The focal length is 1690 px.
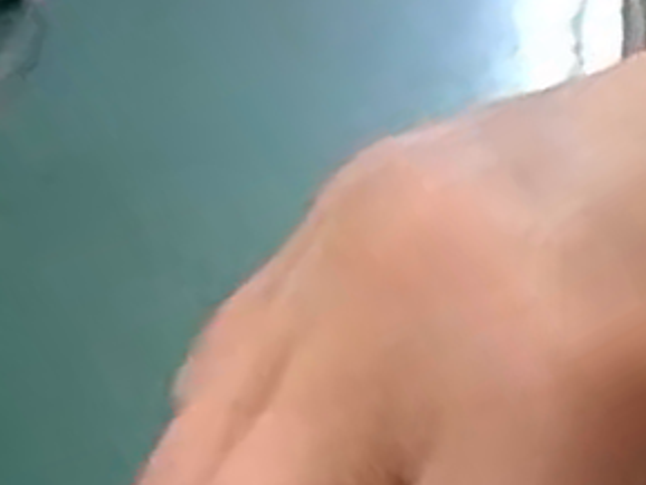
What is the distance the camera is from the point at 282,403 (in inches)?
7.11

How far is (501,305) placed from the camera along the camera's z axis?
0.547 ft

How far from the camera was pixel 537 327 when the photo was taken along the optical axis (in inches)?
6.44

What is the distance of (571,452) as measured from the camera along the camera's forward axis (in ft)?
0.519

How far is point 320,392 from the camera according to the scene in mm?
178

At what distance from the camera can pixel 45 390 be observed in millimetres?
336
